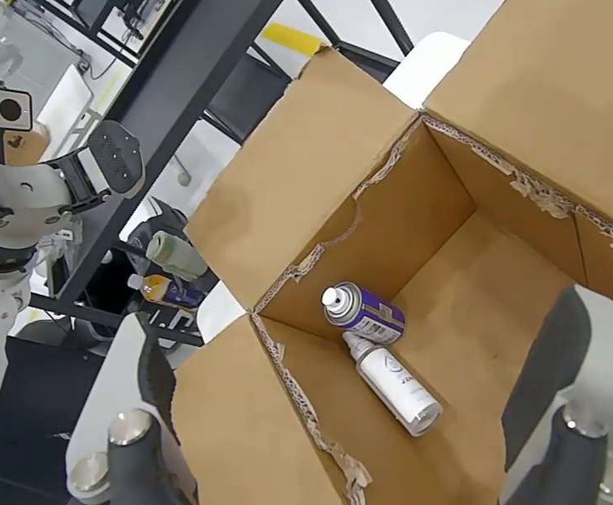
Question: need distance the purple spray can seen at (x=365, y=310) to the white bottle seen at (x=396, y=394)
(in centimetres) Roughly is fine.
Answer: Estimated: 8 centimetres.

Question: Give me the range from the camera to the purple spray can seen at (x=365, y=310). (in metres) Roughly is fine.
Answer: About 0.37 metres.

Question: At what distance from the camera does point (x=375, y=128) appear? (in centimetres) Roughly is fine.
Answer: Its depth is about 34 centimetres.

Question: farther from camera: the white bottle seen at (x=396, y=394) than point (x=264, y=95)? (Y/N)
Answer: N

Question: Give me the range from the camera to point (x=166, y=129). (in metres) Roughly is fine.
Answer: Its depth is about 0.67 metres.

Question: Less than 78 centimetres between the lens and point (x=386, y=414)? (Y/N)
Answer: Y

